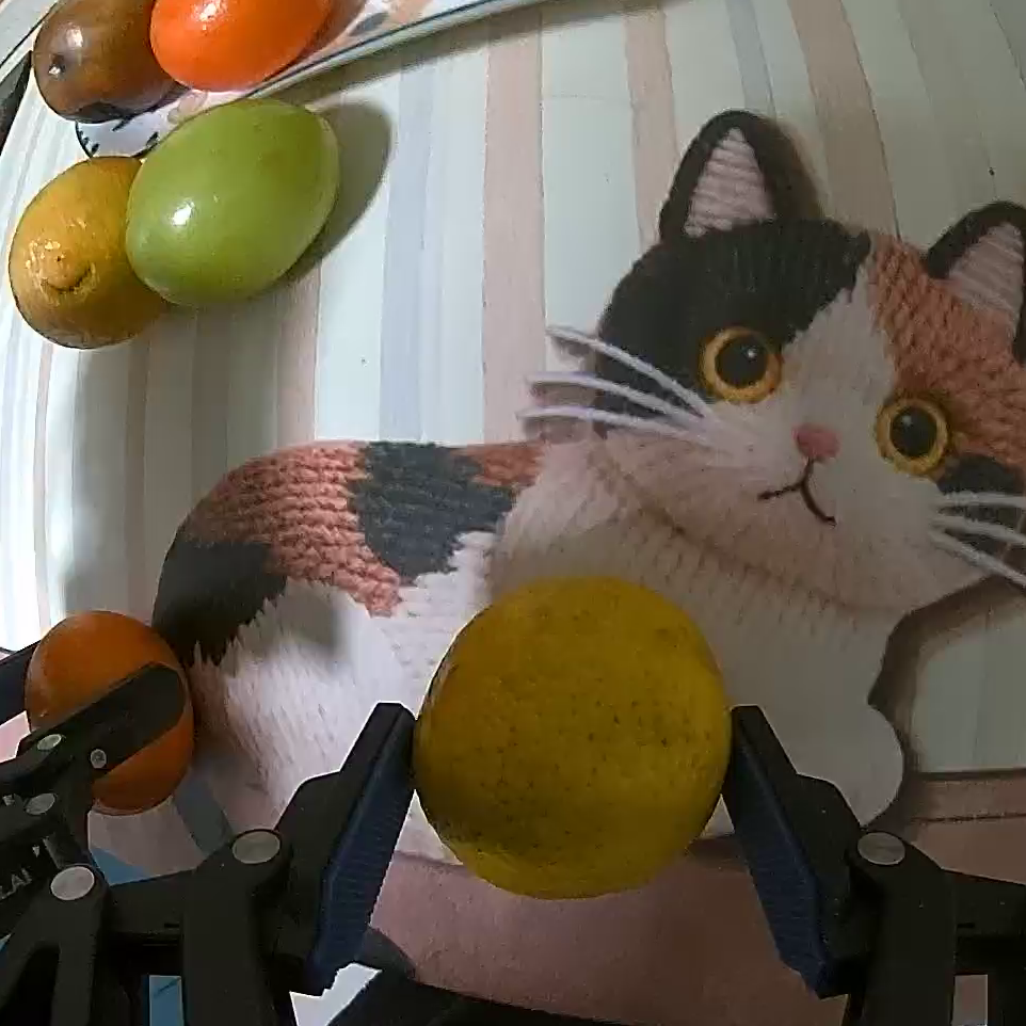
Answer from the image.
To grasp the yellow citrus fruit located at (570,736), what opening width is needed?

0.052 metres.

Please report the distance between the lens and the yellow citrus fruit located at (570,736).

0.094 metres.

